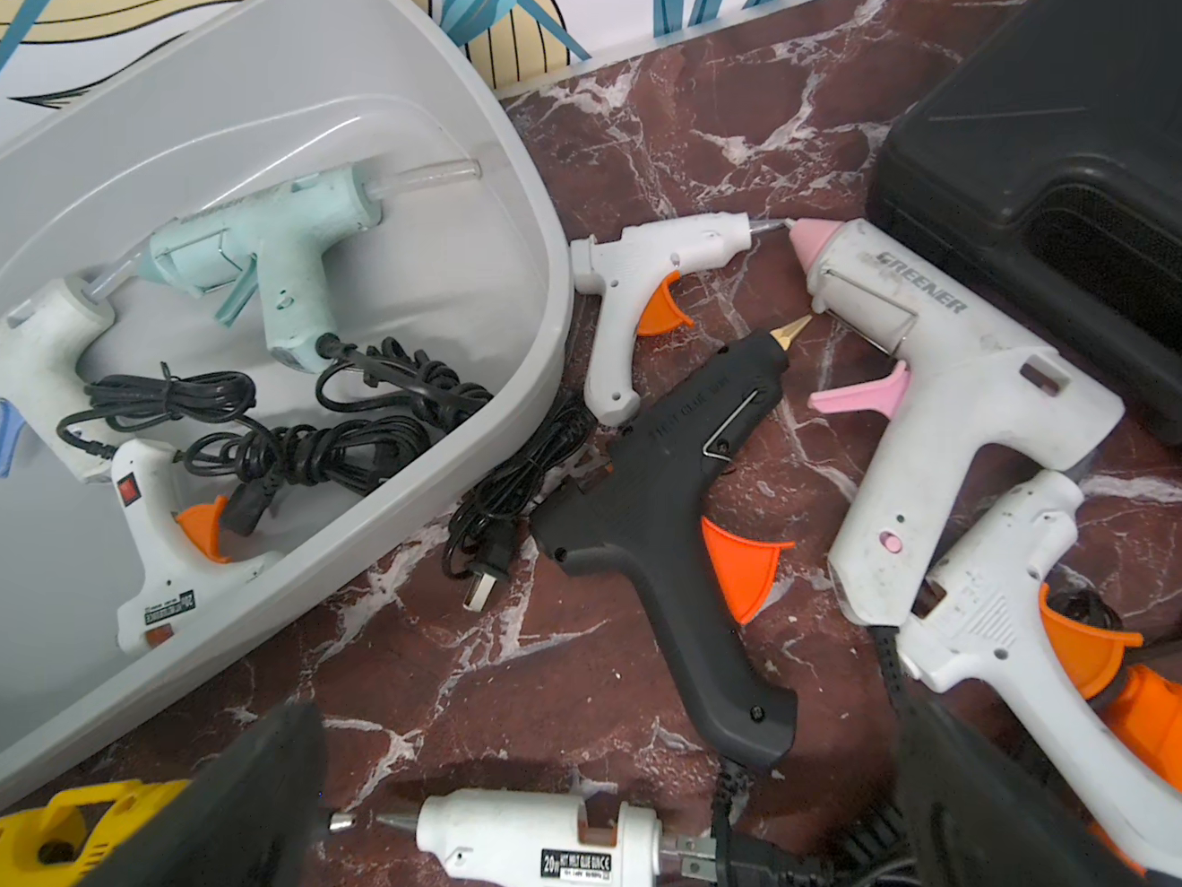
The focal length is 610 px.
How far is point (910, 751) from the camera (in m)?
0.093
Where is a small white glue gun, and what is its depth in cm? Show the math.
Location: (628, 268)
Edge pixels: (586, 238), (690, 320)
Size in pixels = sqrt((690 - 586)**2 + (320 - 238)**2) = 132 px
Physical size ~ 7.5 cm
Distance from the camera = focal length * physical size / size in pixels = 610 * 7.5 / 132 = 34.7 cm
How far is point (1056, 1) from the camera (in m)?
0.294
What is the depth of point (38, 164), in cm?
37.1
